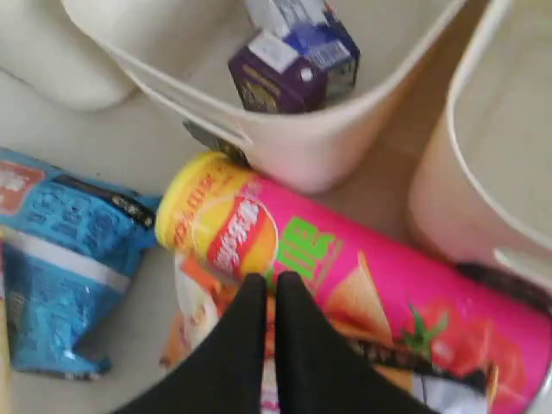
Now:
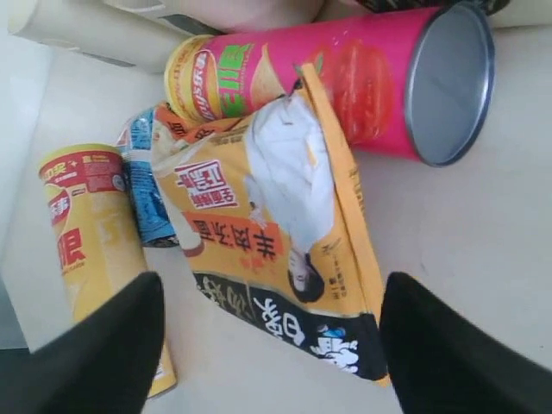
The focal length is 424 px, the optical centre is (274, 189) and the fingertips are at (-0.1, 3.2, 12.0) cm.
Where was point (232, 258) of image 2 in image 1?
out of view
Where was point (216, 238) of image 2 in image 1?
out of view
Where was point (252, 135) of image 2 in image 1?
out of view
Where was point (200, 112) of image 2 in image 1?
[213, 259]
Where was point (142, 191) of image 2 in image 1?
[56, 314]
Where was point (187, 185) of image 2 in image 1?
out of view
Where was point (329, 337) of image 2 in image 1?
out of view
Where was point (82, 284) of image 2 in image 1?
out of view
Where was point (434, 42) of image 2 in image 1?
out of view
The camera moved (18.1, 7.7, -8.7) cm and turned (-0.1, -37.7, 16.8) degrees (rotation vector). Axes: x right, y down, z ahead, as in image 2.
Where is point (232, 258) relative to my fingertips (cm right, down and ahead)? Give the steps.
Same point in image 1: out of view, so can't triangulate
Estimated depth ≈ 23.8 cm
Right of the camera = (x − centre x) × depth / focal length = (232 − 274) × 23.8 / 424 = -2.4 cm
Down from the camera = (y − centre y) × depth / focal length = (258 − 189) × 23.8 / 424 = 3.9 cm
From the fingertips = (right, down, depth) − fingertips = (-2.4, 3.9, 23.8) − (-0.1, 3.2, 12.0) = (-2.3, 0.7, 11.8) cm
Between the fingers? no
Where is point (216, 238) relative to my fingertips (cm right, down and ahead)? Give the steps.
Same point in image 1: out of view, so can't triangulate
Estimated depth ≈ 24.3 cm
Right of the camera = (x − centre x) × depth / focal length = (216 − 274) × 24.3 / 424 = -3.3 cm
Down from the camera = (y − centre y) × depth / focal length = (238 − 189) × 24.3 / 424 = 2.8 cm
From the fingertips = (right, down, depth) − fingertips = (-3.3, 2.8, 24.3) − (-0.1, 3.2, 12.0) = (-3.2, -0.4, 12.3) cm
Between the fingers? no
